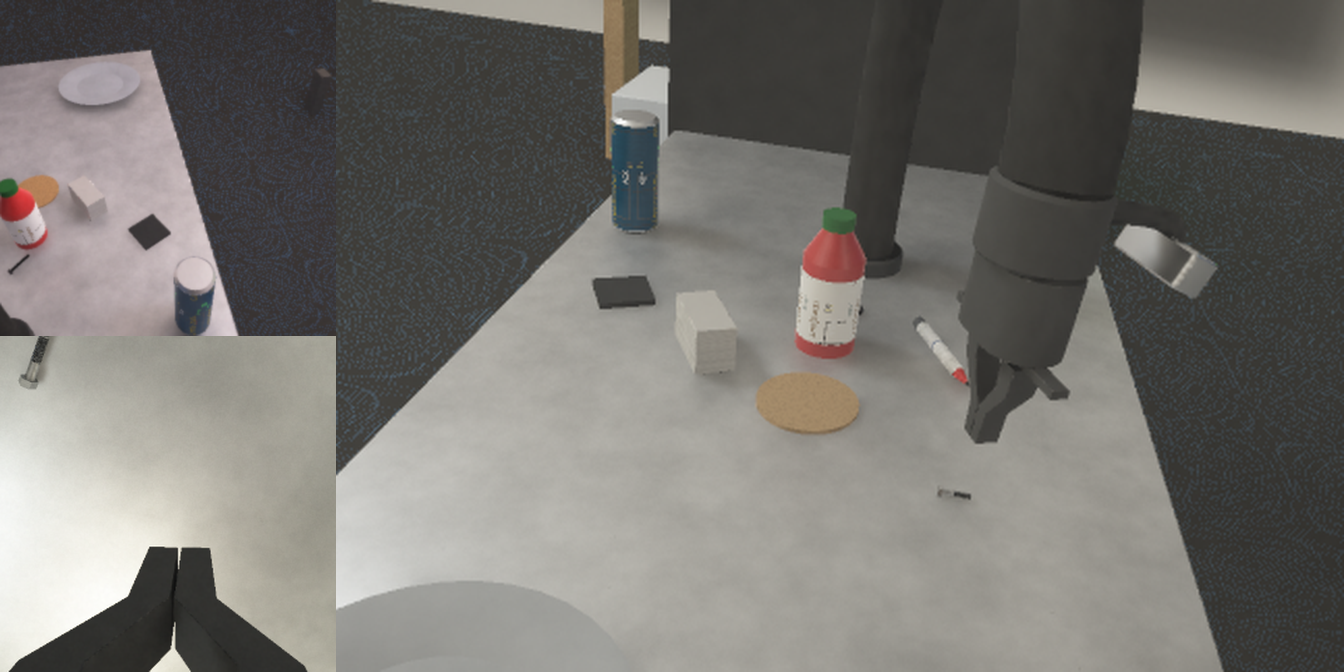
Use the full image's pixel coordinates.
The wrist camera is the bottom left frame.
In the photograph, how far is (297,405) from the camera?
23.2 centimetres

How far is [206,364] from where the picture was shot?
0.226 metres

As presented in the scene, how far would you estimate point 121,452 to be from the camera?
0.251m

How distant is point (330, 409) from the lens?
232 mm

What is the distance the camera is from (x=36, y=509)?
0.272 meters

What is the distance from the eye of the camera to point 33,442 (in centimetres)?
25.2
